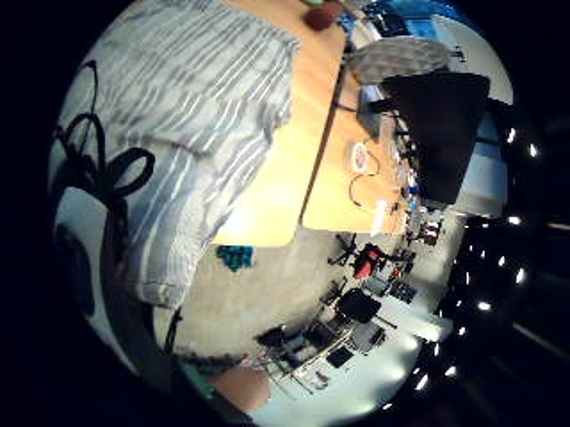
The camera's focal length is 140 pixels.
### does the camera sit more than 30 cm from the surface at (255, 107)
no

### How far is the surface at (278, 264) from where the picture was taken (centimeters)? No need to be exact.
126

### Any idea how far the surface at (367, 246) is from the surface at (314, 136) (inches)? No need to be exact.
65

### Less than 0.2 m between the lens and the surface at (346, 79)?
no

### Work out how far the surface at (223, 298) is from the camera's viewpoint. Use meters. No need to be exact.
0.97

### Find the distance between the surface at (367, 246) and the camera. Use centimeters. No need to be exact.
144

